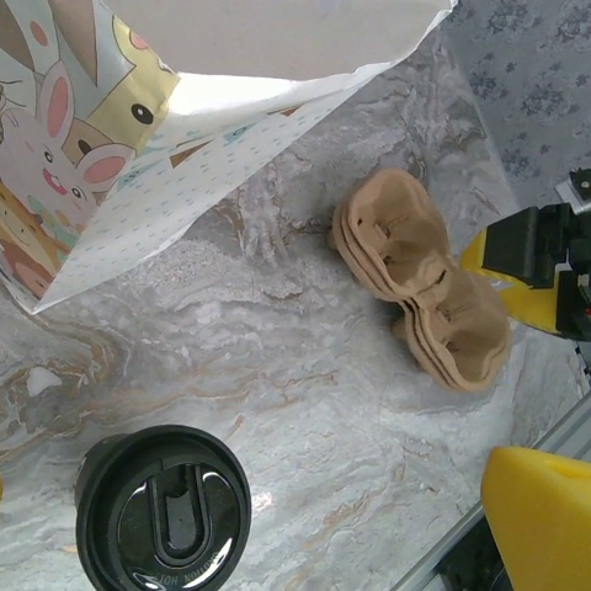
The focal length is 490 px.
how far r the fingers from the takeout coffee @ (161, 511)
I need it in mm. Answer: 151 mm.
